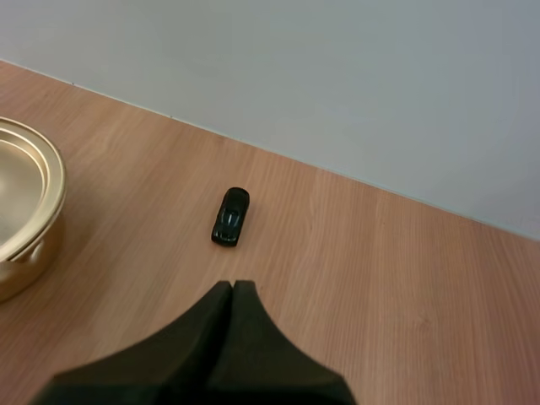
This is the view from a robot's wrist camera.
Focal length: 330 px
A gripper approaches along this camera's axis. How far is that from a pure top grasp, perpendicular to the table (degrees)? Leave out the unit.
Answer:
39
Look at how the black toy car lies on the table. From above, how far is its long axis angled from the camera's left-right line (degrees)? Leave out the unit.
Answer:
78
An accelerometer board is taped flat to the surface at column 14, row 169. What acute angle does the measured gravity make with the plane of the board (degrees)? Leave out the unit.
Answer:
81
